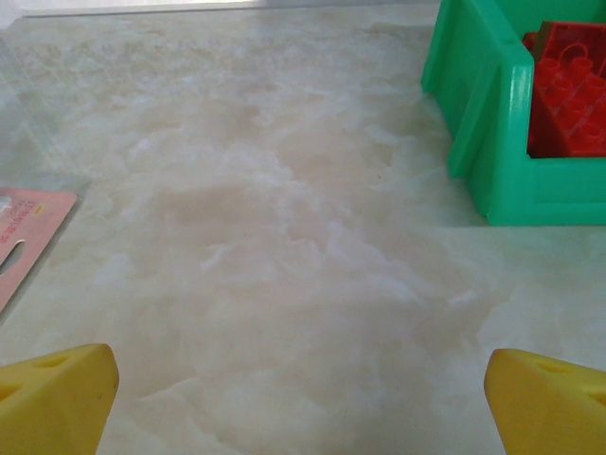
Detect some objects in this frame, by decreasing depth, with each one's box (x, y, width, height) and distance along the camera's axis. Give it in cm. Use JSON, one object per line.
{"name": "clear plastic package", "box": [0, 40, 88, 280], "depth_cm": 22.0}
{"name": "green plastic bin", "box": [422, 0, 184, 226], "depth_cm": 18.9}
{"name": "red toy brick", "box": [524, 23, 82, 134], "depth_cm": 17.1}

